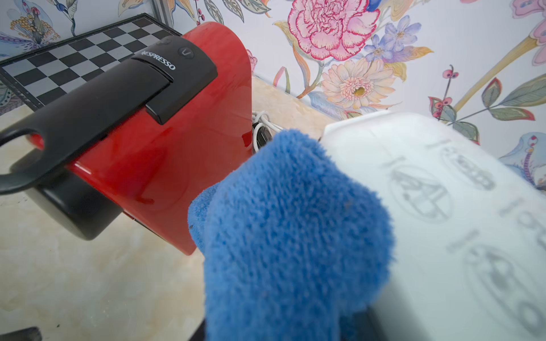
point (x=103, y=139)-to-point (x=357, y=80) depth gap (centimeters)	27.6
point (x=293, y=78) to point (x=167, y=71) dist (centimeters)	37.0
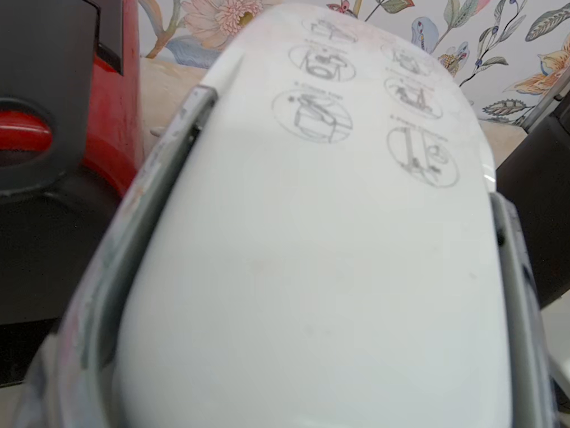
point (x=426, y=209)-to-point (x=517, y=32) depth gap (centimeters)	52.9
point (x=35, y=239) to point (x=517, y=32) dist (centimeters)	74.4
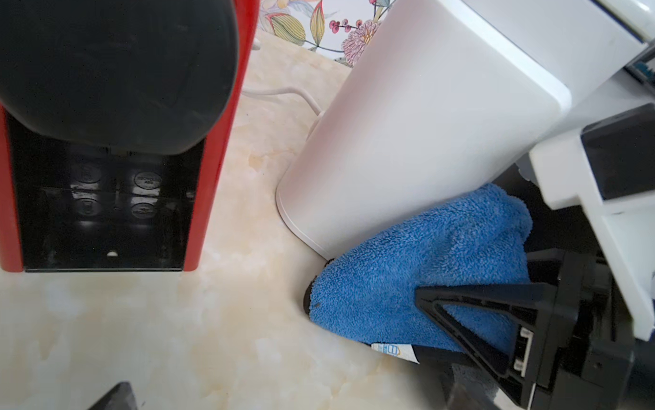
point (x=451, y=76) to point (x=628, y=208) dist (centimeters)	9.3
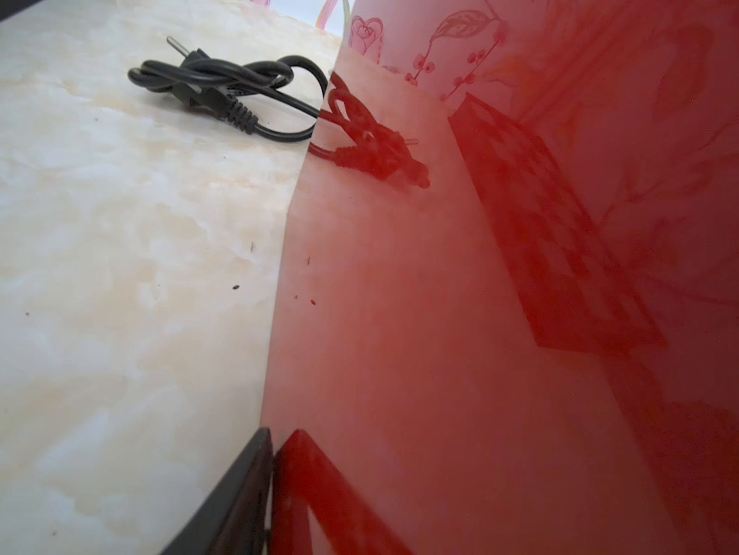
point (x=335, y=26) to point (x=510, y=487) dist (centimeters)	48.5
